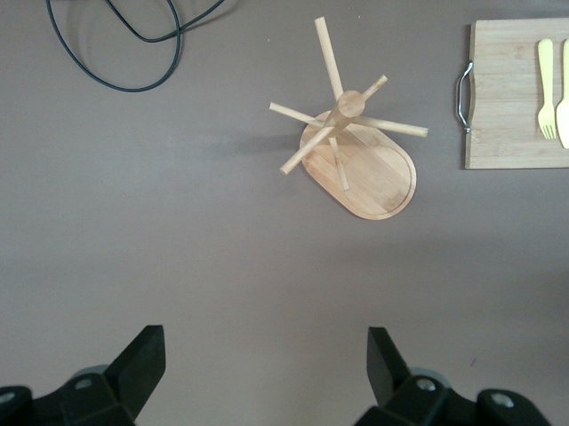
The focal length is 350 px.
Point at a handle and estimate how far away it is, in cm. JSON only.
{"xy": [546, 44], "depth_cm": 54.8}
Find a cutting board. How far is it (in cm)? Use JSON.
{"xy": [504, 139], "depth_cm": 57.3}
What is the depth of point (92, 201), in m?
0.611
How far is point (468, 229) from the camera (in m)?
0.608
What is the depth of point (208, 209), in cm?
61.0
